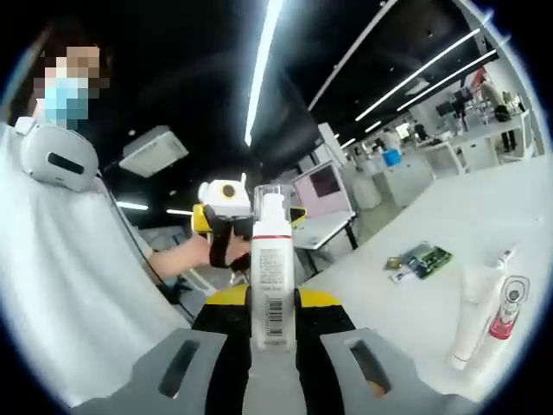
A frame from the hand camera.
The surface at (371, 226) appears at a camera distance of 2753 millimeters.
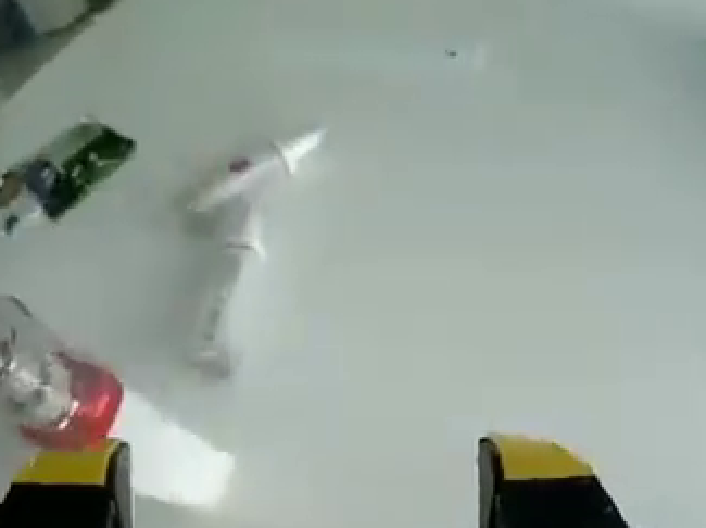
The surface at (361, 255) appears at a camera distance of 306 millimeters.
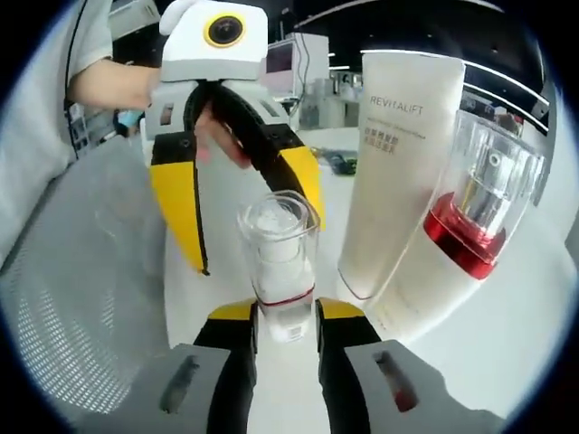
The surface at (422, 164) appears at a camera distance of 62 millimeters.
